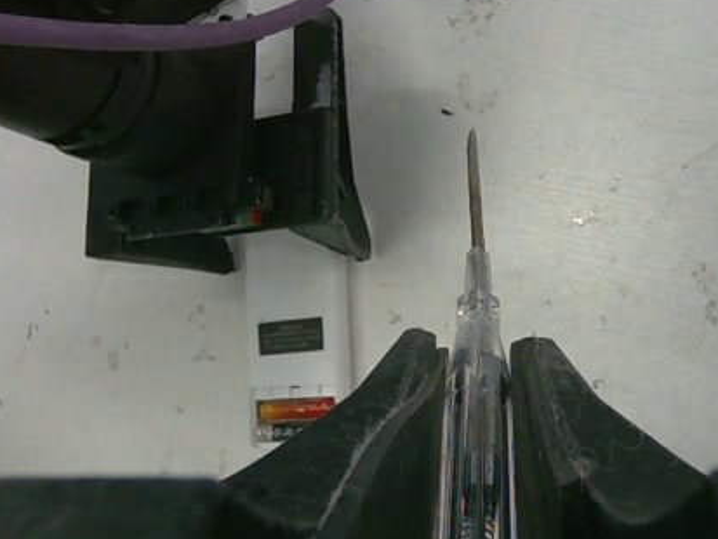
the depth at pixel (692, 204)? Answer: 343 mm
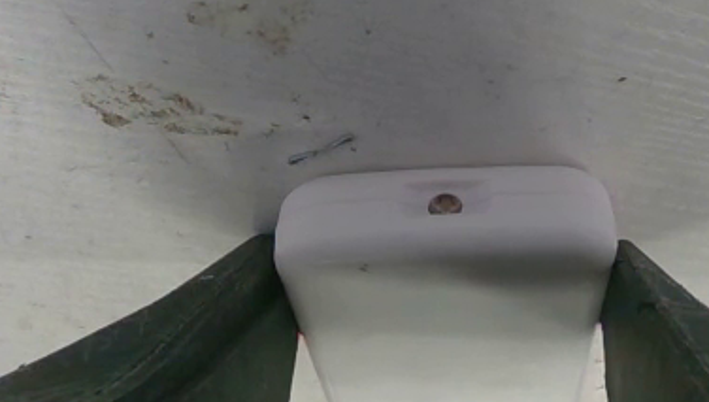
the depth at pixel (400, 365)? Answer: 152 mm
